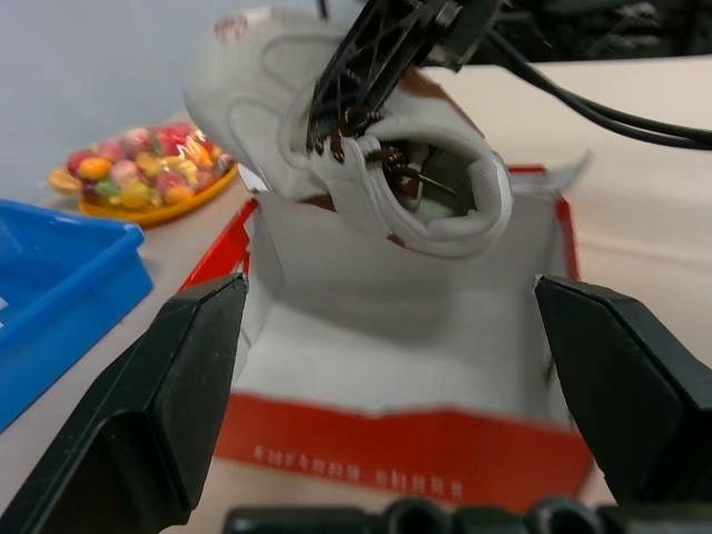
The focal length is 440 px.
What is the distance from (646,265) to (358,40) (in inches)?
9.52

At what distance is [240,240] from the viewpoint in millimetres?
261

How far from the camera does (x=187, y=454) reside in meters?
0.067

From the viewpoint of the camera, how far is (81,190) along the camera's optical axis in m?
0.433

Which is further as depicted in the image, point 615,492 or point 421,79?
point 421,79

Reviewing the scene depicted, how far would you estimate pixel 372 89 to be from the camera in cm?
14.5

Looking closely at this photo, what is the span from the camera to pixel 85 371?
0.991ft

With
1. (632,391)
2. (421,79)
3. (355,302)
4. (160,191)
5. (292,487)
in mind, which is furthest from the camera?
(160,191)

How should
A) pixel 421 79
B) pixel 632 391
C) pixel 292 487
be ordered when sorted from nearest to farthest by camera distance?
pixel 632 391 < pixel 421 79 < pixel 292 487

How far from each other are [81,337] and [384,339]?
21.4 cm

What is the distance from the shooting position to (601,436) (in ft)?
0.247

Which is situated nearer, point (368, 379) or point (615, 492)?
point (615, 492)

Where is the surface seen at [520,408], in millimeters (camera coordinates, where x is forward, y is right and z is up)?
(218, 83, -70)

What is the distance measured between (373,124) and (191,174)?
1.084ft

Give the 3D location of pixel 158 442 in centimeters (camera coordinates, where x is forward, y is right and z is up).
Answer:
(6.0, -2.7, -2.4)

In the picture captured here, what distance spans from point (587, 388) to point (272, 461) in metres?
0.173

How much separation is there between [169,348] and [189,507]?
0.084 ft

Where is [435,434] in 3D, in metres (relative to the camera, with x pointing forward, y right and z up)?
(0.161, 0.030, -0.061)

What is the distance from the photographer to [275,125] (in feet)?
0.578

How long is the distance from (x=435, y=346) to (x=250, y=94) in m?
0.167

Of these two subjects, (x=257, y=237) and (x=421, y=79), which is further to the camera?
(x=257, y=237)

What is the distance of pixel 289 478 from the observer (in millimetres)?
214

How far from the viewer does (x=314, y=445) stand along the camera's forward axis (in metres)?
0.193
